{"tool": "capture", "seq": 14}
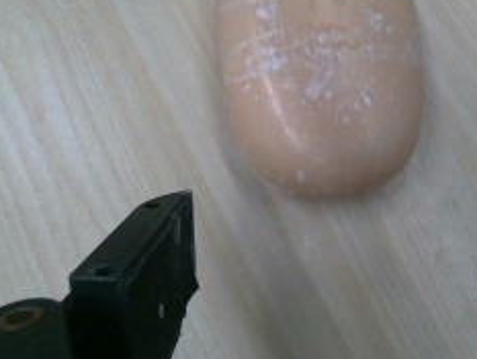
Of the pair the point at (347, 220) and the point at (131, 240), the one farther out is the point at (347, 220).
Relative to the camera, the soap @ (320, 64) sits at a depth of 0.115 m.
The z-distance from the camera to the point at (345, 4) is 0.117 m.
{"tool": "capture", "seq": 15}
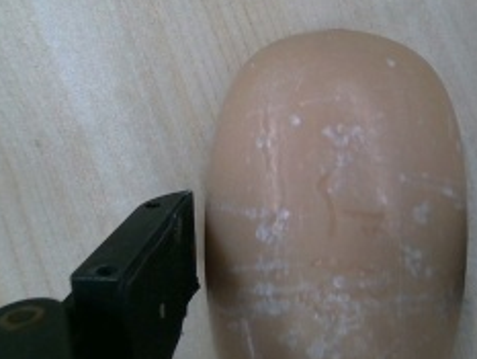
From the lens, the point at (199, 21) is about 0.117 m away.
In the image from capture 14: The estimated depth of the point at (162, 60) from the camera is 0.149 m.
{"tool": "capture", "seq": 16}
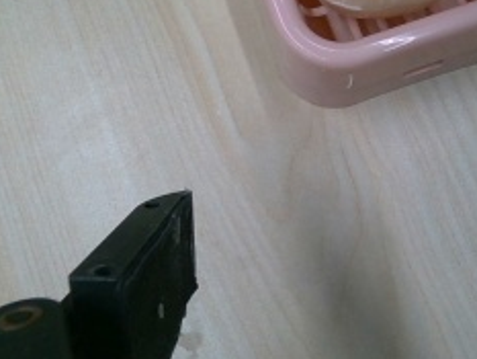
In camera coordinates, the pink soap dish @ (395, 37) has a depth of 0.121 m.
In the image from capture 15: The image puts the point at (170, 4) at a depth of 0.117 m.
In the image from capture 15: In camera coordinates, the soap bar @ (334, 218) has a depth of 0.072 m.
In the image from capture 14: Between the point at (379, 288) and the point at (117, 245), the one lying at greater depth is the point at (379, 288).
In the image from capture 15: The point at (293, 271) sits 0.073 m from the camera.
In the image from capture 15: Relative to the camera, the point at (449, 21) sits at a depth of 0.110 m.
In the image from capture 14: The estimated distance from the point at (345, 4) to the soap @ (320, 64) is 0.018 m.
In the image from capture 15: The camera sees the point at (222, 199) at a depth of 0.081 m.
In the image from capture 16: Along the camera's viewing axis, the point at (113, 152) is 0.167 m out.
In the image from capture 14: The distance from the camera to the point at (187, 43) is 0.149 m.
